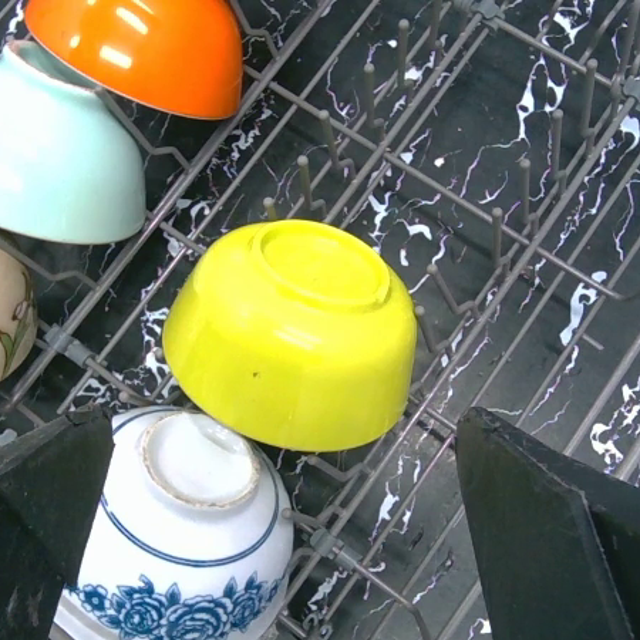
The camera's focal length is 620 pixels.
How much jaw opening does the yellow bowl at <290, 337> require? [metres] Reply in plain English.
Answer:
The yellow bowl at <290, 337> is approximately 0.100 m in width.
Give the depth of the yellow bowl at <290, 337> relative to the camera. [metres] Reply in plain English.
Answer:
The camera sees the yellow bowl at <290, 337> at a depth of 0.226 m.
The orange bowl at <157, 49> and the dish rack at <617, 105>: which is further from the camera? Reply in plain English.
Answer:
When the orange bowl at <157, 49> and the dish rack at <617, 105> are compared by camera distance, the farther is the dish rack.
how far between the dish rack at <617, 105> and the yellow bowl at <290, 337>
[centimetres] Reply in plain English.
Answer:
A string stretched from the dish rack at <617, 105> to the yellow bowl at <290, 337> would measure 30.6 cm.
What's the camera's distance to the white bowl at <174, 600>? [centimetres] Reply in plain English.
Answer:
Along the camera's viewing axis, the white bowl at <174, 600> is 21.5 cm out.
